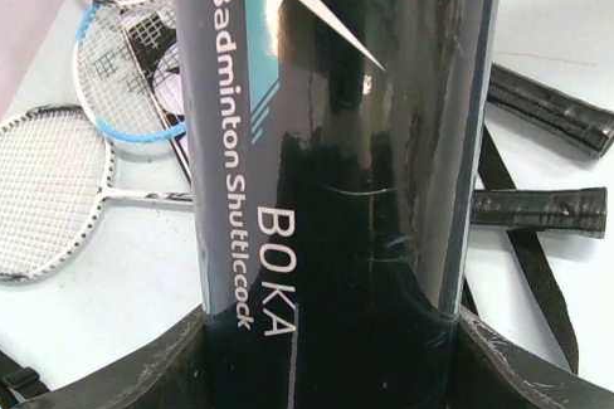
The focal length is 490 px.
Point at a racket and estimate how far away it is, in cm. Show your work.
Position in the image: (586, 126)
Edges: (544, 128), (559, 91)
Apparent size = √((559 - 544)² + (128 - 91)²) = 40 px
Actual size ≈ 2.6 cm
Distance = focal length · actual size / apparent size = 490 · 2.6 / 40 = 31.9 cm
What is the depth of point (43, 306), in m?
0.458
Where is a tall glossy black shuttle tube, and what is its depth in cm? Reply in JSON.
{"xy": [335, 63], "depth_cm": 7.8}
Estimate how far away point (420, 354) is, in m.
0.106
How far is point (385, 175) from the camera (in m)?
0.087
